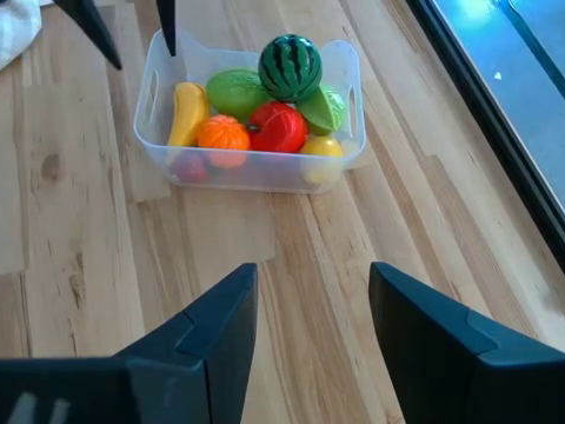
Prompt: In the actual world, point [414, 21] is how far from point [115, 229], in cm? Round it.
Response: 48

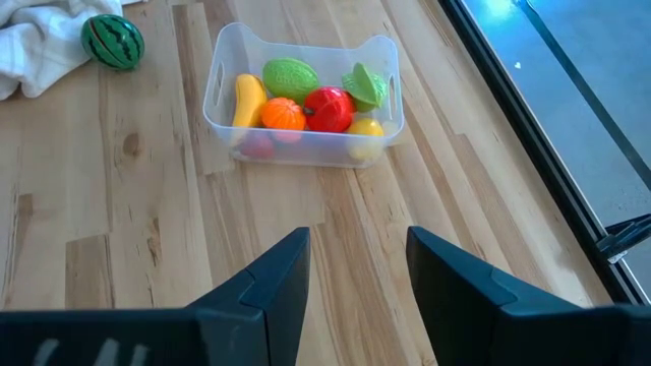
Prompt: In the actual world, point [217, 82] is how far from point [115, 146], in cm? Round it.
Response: 14

